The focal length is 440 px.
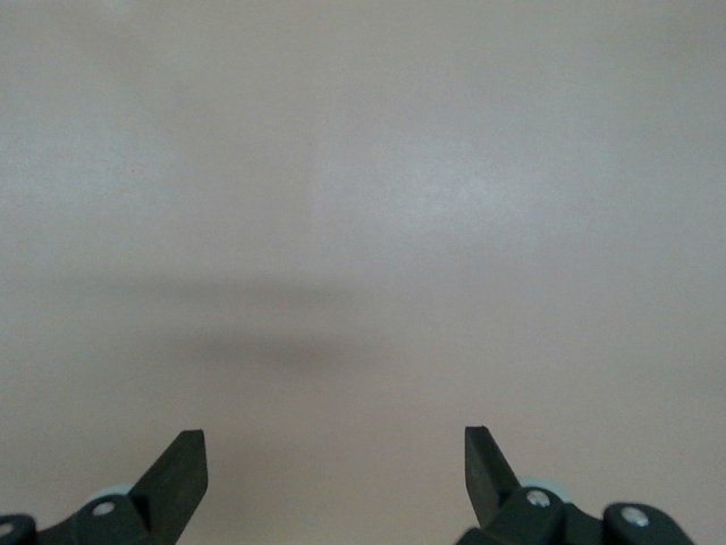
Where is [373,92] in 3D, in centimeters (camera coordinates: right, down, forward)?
(1.0, -23.8, 57.4)

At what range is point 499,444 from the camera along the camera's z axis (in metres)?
0.614

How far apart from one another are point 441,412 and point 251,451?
278mm

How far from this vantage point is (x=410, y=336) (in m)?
0.604

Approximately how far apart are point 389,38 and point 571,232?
34.9 centimetres

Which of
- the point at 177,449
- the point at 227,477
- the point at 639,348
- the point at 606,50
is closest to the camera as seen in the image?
the point at 177,449

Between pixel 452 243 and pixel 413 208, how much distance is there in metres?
0.070

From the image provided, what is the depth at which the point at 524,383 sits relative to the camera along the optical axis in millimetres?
605

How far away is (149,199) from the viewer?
59.8 cm

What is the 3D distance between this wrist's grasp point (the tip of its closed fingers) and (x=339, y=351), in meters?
0.449

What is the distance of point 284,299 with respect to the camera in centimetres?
60.5

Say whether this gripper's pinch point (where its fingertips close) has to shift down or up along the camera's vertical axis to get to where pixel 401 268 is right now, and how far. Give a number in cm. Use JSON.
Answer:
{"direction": "up", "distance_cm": 6.8}

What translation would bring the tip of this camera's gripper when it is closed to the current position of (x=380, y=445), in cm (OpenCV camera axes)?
(3.2, 18.3, 45.7)

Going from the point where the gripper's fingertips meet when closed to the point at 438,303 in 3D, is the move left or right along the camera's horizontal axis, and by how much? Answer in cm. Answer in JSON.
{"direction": "right", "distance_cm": 11.0}

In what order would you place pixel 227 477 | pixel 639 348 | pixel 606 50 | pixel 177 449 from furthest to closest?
pixel 227 477 → pixel 639 348 → pixel 606 50 → pixel 177 449

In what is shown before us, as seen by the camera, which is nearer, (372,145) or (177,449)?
(177,449)

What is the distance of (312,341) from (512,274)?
11.30 inches

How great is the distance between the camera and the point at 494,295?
595 millimetres

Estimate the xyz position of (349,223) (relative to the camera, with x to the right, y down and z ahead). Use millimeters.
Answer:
(-21, -69, 592)

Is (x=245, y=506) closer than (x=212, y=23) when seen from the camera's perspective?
No

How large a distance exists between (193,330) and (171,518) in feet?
1.724

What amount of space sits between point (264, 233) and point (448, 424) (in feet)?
1.205

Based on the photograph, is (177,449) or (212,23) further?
(212,23)

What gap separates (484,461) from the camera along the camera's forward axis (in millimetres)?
125

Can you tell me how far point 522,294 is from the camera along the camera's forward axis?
23.35 inches

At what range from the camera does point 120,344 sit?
619 millimetres

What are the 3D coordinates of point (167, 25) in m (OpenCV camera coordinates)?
(-0.262, -0.329, 0.575)
